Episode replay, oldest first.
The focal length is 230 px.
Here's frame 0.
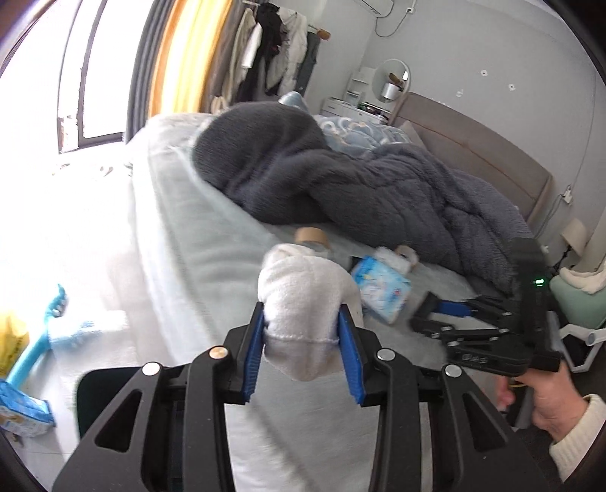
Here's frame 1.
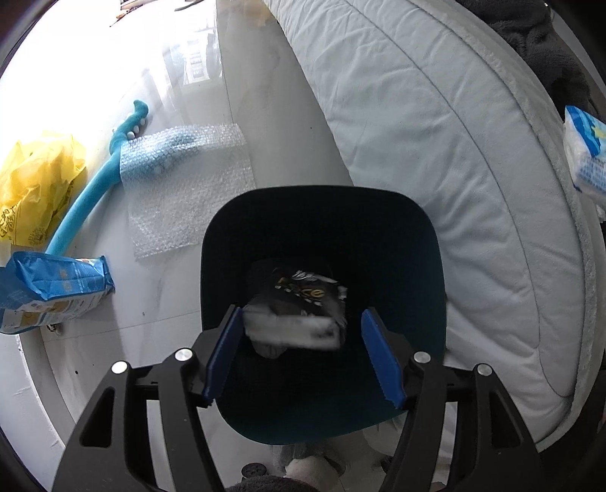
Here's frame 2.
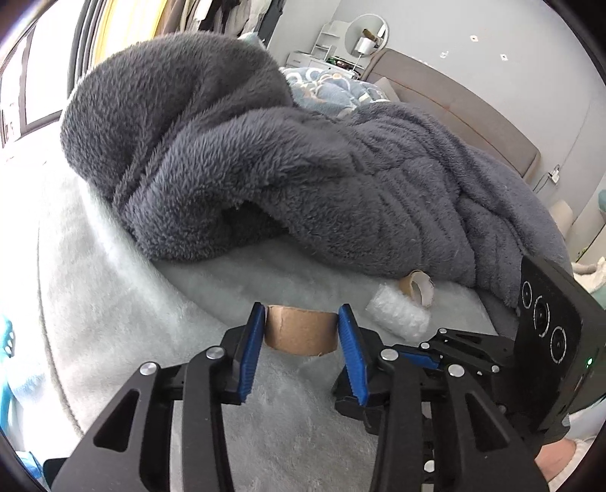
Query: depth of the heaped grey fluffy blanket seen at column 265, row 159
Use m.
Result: Approx. 0.122 m
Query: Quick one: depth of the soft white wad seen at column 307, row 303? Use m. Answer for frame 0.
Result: Approx. 0.112 m
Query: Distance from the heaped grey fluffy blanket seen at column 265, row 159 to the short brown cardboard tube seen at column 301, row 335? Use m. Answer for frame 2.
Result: Approx. 0.094 m
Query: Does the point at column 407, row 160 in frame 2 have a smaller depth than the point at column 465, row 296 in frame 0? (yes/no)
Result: Yes
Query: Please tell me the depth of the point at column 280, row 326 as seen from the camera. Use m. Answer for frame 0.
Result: Approx. 0.105 m
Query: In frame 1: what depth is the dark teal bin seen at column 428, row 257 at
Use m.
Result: Approx. 0.215 m
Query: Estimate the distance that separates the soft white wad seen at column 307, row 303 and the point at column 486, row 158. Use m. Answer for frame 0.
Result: Approx. 1.995 m
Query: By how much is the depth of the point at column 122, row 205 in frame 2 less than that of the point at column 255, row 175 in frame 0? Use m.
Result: 0.185 m
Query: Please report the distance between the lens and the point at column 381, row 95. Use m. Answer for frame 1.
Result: Approx. 0.200 m
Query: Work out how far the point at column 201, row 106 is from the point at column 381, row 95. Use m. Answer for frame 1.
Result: Approx. 0.500 m
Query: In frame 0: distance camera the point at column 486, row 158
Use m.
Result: Approx. 1.275 m
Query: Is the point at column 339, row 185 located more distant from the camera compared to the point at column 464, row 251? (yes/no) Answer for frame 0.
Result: No
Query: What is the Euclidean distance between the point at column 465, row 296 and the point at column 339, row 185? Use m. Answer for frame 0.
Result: Approx. 0.318 m
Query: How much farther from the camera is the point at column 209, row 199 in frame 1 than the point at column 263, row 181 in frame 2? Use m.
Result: 0.324 m
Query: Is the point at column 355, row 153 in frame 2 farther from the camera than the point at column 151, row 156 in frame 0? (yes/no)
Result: No
